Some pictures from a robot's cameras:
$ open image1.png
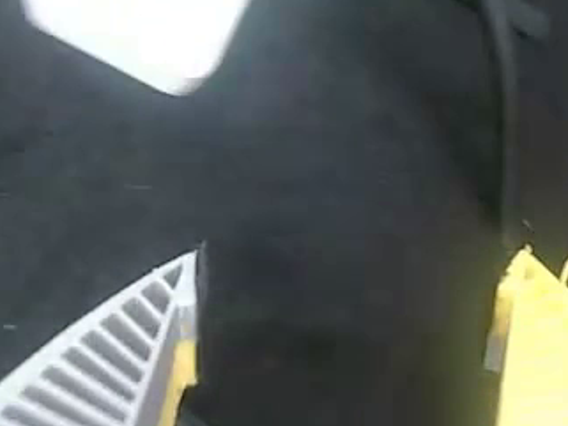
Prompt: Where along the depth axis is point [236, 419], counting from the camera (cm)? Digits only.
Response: 14.9

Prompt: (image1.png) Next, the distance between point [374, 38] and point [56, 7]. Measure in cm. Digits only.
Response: 5.9

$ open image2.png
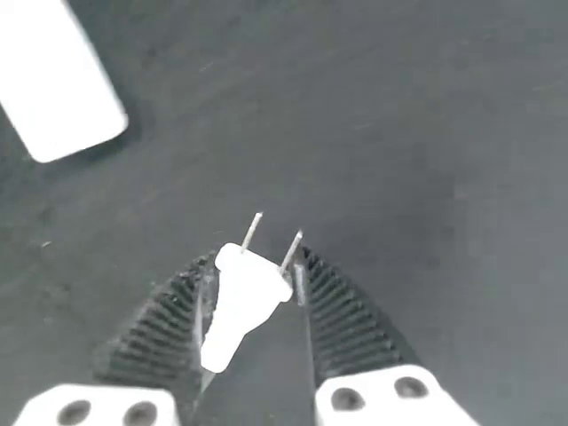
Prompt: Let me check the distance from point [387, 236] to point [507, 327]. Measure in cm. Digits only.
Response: 12.3

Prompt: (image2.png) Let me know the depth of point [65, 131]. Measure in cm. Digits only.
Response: 14.9

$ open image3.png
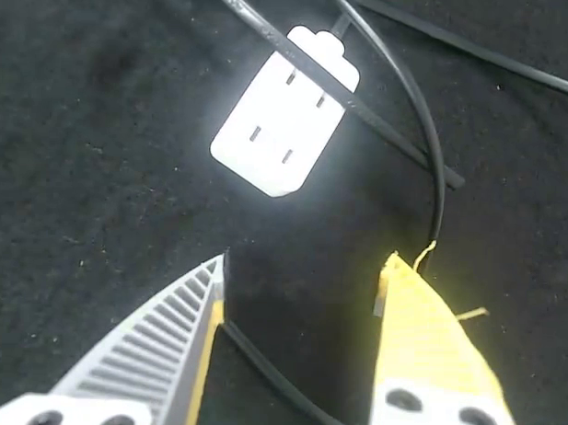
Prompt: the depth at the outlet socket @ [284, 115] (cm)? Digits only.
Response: 13.4

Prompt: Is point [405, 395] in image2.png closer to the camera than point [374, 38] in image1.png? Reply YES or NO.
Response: YES

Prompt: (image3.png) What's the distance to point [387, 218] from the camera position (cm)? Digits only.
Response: 16.3

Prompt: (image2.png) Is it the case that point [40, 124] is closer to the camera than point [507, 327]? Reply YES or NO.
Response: YES

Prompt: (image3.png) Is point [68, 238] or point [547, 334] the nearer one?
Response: point [68, 238]

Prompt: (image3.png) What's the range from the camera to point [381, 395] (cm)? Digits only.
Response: 7.5

